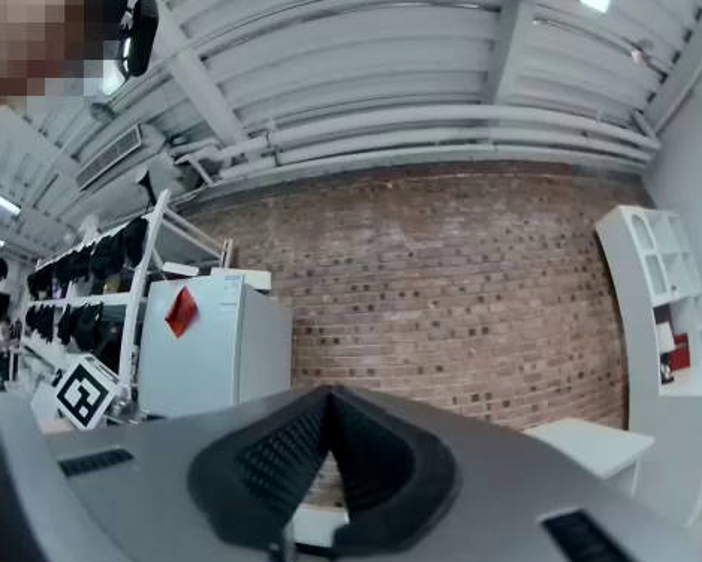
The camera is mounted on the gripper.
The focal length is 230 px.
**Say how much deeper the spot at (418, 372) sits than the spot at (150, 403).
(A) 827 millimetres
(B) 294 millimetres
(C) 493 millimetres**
(C) 493 millimetres

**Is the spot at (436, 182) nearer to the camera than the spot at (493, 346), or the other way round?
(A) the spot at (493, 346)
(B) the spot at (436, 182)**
(A) the spot at (493, 346)

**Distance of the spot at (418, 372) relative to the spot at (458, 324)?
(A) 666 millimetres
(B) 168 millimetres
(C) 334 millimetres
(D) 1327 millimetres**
(C) 334 millimetres

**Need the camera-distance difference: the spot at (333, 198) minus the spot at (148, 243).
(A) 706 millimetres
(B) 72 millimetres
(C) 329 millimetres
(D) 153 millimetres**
(A) 706 millimetres

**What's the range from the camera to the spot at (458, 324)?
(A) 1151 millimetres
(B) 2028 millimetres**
(A) 1151 millimetres

